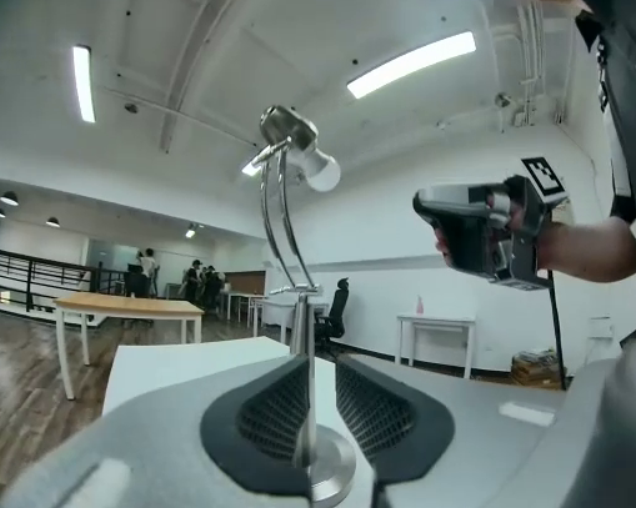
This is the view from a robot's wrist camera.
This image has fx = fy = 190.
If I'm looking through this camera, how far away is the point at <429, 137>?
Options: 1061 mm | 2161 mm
2161 mm
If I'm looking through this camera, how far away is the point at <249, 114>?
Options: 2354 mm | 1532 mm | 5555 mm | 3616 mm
2354 mm
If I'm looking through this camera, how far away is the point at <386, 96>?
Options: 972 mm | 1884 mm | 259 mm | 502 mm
1884 mm
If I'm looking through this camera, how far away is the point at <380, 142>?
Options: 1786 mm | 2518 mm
2518 mm
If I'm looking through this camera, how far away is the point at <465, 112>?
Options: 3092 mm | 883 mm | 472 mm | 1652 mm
1652 mm
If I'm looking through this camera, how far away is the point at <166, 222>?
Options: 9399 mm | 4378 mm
4378 mm
